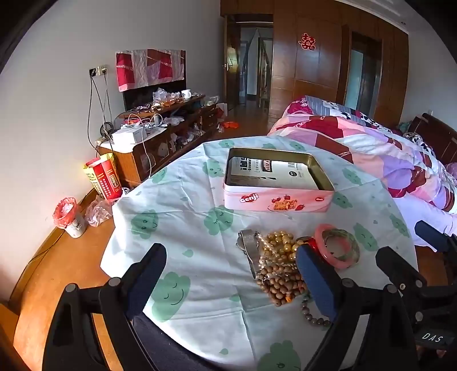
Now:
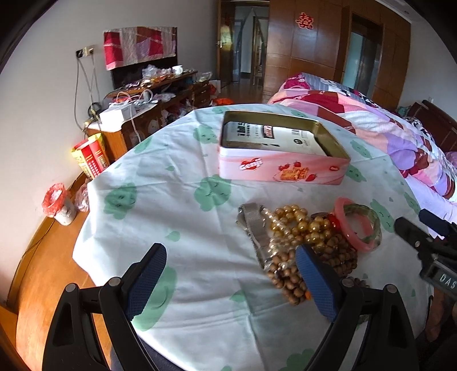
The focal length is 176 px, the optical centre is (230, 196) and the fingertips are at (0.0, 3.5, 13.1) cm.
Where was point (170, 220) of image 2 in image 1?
[185, 241]
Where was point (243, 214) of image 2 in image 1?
[241, 238]
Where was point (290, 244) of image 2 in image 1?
[276, 261]
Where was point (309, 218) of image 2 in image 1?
[294, 241]
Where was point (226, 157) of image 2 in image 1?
[229, 193]
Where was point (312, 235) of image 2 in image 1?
[293, 255]
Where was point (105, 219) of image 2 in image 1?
[133, 238]
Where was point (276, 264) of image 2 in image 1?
[263, 275]
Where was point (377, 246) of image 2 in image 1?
[355, 263]
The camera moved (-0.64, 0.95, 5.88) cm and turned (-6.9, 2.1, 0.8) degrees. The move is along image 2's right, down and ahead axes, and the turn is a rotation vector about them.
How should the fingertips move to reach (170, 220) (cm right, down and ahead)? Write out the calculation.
Match in image 1: (185, 241)
Lens distortion: small
Corrected for the turn = (185, 241) rotated by (6.9, -2.1, -0.8) degrees = (180, 220)
Disparity in x = 180 - 170 = 10 px
Pixels from centre = 180 - 230 = -50 px
Depth = (focal length * move right - pixels from centre * move ahead) / disparity = (176 * (-0.64) - (-50) * 5.88) / 10 = (-112.64 - (-294)) / 10 = 181.36 / 10 = 18.1 cm
Right of the camera: about -6.4 cm
Down from the camera: about 2.5 cm
From the fingertips = (right, down, depth) - fingertips = (-6.4, 2.5, 18.1) - (0.0, 3.5, 13.1) = (-6.4, -1.0, 5.0) cm
Between the fingers? no
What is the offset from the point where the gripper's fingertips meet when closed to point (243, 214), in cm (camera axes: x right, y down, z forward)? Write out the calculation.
Match in image 1: (241, 238)
Lens distortion: small
Corrected for the turn = (241, 238) rotated by (6.9, -2.1, -0.8) degrees = (235, 216)
Disparity in x = 235 - 243 = -8 px, too small to triangulate
Estimated depth: about 18.8 cm
Right of the camera = (x - centre x) * depth / focal length = (243 - 230) * 18.8 / 176 = 1.4 cm
Down from the camera = (y - centre y) * depth / focal length = (214 - 196) * 18.8 / 176 = 1.9 cm
From the fingertips = (right, down, depth) - fingertips = (1.4, 1.9, 18.8) - (0.0, 3.5, 13.1) = (1.4, -1.6, 5.7) cm
Between the fingers? no
